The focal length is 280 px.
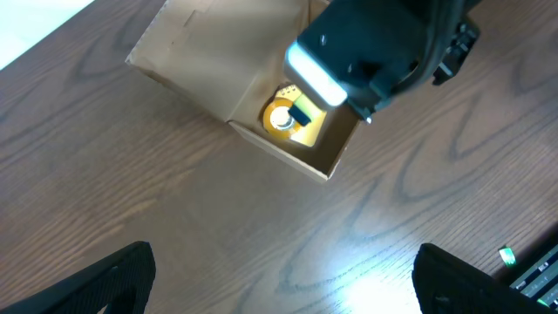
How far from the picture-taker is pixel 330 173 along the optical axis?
31.1 cm

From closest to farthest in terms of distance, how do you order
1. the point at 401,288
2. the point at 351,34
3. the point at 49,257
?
the point at 351,34, the point at 401,288, the point at 49,257

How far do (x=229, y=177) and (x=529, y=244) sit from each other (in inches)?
16.80

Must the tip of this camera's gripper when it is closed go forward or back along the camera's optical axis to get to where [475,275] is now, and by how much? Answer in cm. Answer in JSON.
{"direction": "back", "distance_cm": 2.5}

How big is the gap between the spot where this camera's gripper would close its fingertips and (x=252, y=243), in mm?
328

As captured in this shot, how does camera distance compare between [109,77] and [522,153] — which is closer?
[522,153]

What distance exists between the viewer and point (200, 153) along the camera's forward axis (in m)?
0.433

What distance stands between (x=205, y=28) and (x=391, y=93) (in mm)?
296

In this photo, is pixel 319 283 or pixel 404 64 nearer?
pixel 404 64

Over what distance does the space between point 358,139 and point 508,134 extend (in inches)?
8.45

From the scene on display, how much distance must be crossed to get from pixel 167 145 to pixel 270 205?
185mm

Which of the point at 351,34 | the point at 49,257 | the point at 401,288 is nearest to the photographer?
the point at 351,34

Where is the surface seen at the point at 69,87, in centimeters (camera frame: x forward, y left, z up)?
(46.6, 35.3, 11.6)

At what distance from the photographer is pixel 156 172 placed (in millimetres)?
434

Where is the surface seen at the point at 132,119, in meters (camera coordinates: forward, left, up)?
(0.449, 0.238, 0.060)

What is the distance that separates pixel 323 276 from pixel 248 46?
323 mm

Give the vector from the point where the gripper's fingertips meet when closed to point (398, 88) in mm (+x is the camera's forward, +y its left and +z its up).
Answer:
(61, -66, 72)

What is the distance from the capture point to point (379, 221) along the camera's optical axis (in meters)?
0.400

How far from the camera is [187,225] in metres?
0.419

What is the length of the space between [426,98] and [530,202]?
202mm

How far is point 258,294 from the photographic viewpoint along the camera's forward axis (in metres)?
0.397

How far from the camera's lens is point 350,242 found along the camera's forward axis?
39.9cm

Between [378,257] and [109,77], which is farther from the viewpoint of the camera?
[109,77]

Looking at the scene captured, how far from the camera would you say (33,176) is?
1.466 ft

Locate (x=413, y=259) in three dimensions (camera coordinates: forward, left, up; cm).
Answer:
(39.0, -18.3, -14.1)

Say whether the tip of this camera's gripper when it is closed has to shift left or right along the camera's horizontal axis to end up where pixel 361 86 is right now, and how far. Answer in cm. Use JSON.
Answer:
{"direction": "right", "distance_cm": 4.3}

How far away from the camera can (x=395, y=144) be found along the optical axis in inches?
16.31
